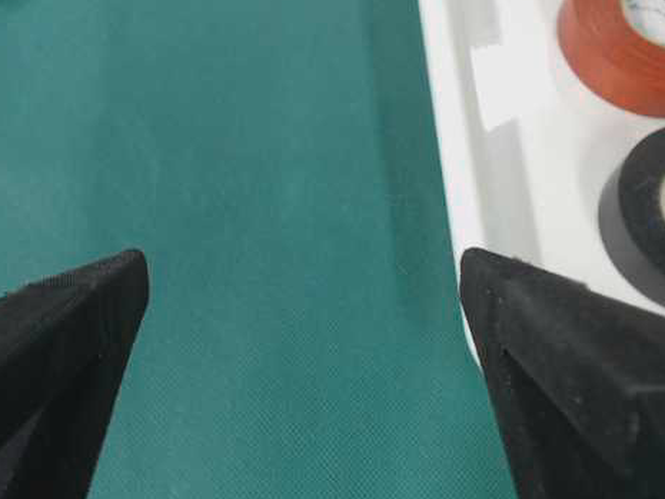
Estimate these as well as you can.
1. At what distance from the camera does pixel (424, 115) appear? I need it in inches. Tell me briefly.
Its depth is about 13.4 inches.
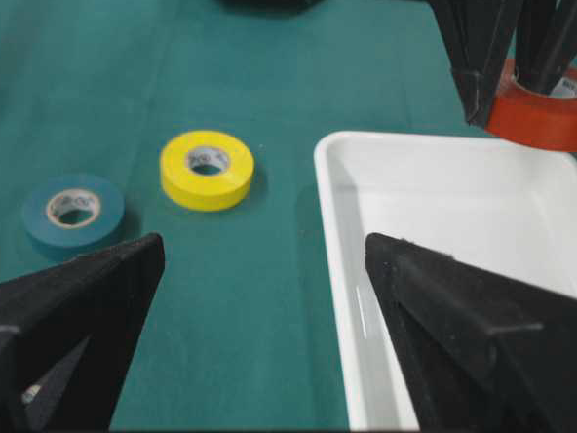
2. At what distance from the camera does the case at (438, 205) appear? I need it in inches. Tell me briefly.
Its depth is about 20.5 inches.
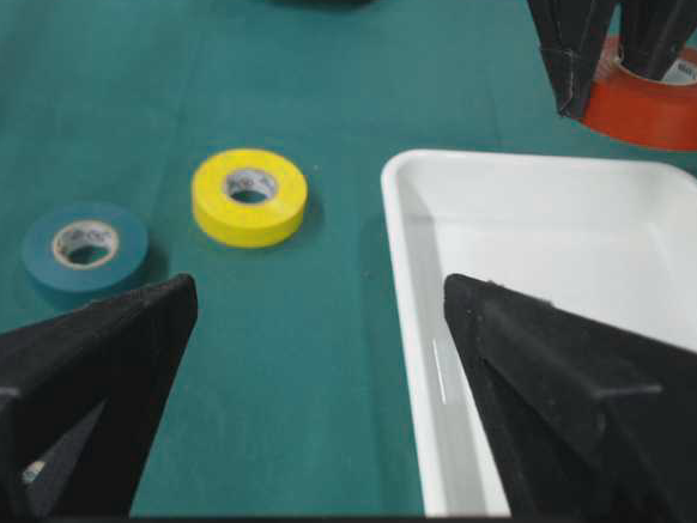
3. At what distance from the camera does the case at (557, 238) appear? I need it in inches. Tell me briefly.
Its depth is about 20.7 inches.
